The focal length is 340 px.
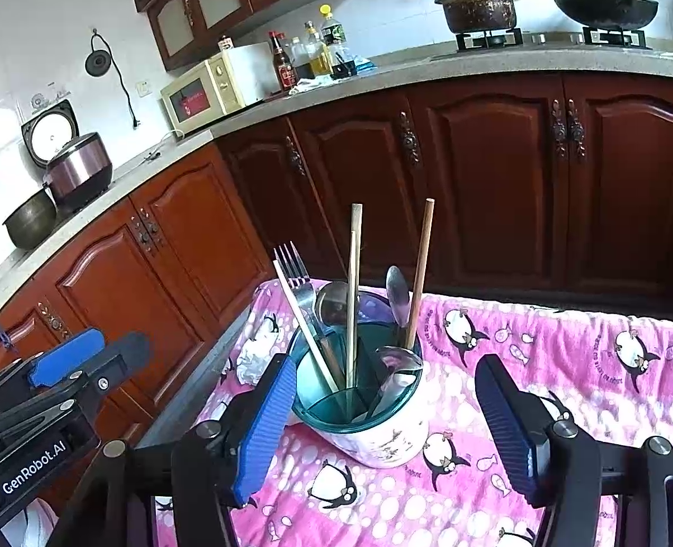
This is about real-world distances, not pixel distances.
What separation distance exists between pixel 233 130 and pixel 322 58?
42.5 centimetres

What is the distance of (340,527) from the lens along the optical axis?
26.4 cm

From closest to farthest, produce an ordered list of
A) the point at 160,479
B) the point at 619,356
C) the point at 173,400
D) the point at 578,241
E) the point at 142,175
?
the point at 160,479 < the point at 619,356 < the point at 578,241 < the point at 142,175 < the point at 173,400

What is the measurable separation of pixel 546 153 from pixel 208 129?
3.839ft

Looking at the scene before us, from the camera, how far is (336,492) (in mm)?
296

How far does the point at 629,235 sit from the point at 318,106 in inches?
38.55

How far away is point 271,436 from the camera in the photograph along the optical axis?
0.320 ft

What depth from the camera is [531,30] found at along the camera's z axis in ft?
2.894

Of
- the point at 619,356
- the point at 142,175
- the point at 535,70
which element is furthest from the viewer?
the point at 142,175

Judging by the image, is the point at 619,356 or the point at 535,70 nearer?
the point at 619,356

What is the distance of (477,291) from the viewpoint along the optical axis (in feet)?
3.640

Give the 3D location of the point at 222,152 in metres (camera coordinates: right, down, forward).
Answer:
(-0.467, -0.478, 1.271)

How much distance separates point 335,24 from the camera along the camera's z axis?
0.934 m

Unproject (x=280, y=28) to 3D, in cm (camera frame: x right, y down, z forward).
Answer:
(-31.4, -118.3, 136.0)

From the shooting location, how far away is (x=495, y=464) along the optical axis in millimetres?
263

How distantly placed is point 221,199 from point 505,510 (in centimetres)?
133.4

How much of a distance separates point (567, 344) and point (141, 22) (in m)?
2.161

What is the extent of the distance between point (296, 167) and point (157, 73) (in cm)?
113.9

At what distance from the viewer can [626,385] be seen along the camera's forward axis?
237mm

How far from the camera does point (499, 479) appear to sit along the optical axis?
25.0 centimetres

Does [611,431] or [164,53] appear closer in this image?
[611,431]

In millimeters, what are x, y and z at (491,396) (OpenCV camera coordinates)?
(49, 40, 98)

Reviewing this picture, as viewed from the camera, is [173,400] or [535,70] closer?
[535,70]
